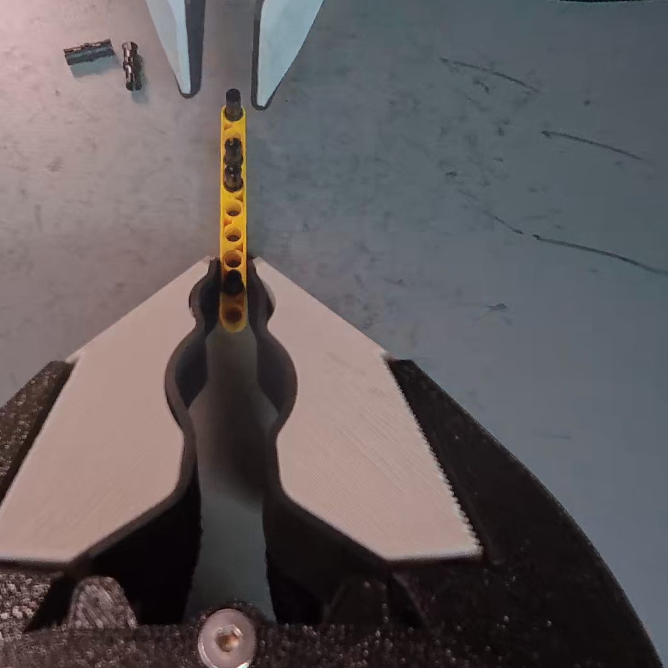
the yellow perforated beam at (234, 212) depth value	6 in
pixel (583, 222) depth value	7 in
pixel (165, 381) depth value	3 in
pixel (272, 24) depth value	5 in
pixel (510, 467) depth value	3 in
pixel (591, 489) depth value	6 in
